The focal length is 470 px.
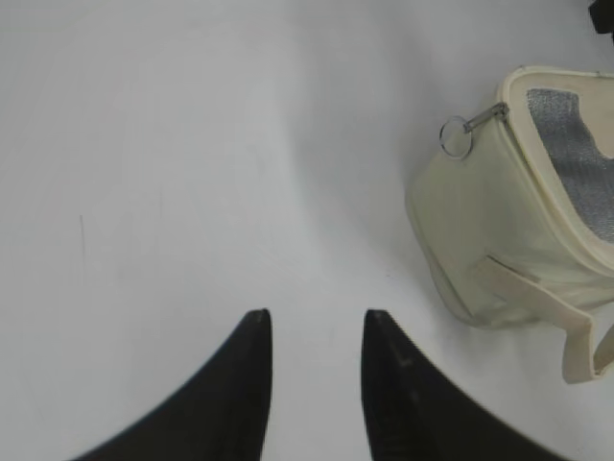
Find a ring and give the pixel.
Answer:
[453, 135]

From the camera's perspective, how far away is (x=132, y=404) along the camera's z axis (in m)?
0.291

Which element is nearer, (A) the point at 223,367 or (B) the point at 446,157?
(A) the point at 223,367

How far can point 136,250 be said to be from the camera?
0.337 meters

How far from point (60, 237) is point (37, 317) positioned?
5.6 cm

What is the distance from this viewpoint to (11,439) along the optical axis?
26.9 cm

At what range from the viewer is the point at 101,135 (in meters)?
0.374

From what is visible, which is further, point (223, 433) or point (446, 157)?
point (446, 157)

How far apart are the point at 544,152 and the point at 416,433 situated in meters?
0.259

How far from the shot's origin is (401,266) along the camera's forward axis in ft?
1.248

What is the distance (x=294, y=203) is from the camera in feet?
1.264

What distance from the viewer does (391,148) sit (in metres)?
0.438

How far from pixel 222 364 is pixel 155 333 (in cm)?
24.5

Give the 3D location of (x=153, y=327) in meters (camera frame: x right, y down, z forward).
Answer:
(-0.102, 0.075, 0.315)

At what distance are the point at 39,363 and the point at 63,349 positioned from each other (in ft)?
0.048

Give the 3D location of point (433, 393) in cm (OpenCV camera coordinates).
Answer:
(2.1, 3.0, 8.0)

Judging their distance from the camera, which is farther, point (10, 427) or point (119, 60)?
point (119, 60)

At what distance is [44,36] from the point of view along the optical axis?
407mm
